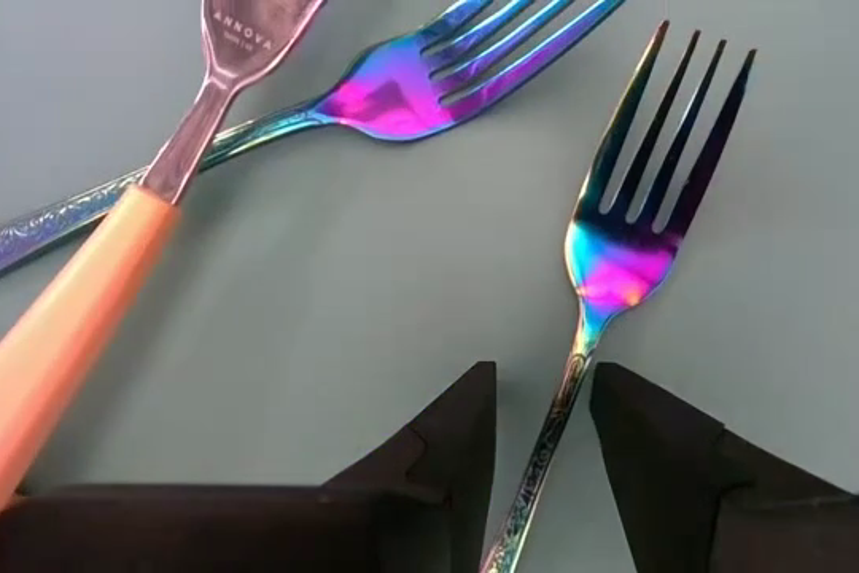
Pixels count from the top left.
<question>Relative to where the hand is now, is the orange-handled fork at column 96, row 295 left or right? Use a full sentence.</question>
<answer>In this image, the orange-handled fork at column 96, row 295 sits on the gripper's left.</answer>
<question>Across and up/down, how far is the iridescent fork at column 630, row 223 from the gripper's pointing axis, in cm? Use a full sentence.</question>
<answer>The in-plane displacement from the gripper axis to the iridescent fork at column 630, row 223 amounts to 1.8 cm to the right and 3.1 cm up.</answer>
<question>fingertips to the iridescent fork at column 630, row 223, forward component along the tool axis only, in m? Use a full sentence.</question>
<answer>The forward offset of the iridescent fork at column 630, row 223 from the gripper's fingertips along the gripper's axis is 0.012 m.</answer>
